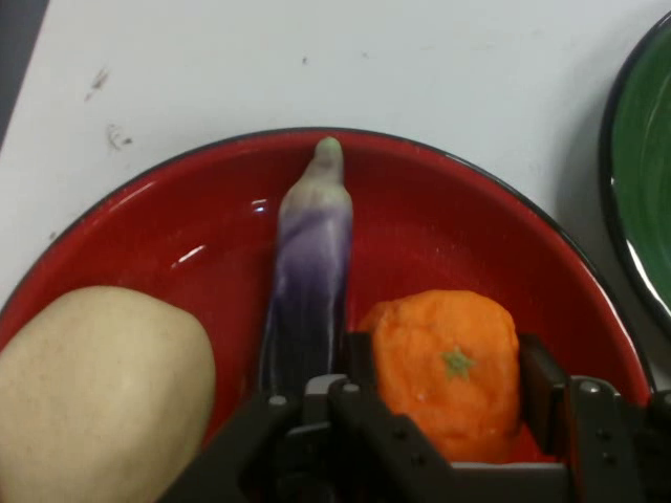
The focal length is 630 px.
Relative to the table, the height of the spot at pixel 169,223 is 19 mm.
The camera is 256 mm above the table.
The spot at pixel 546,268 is 30 mm above the table.
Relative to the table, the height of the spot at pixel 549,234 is 37 mm.
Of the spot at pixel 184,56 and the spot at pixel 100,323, the spot at pixel 100,323 is higher.
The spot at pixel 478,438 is 92 mm above the table.
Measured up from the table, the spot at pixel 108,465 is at 63 mm.
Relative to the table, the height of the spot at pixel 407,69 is 0 mm.
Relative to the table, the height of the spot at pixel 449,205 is 24 mm.
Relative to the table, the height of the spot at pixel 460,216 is 23 mm.
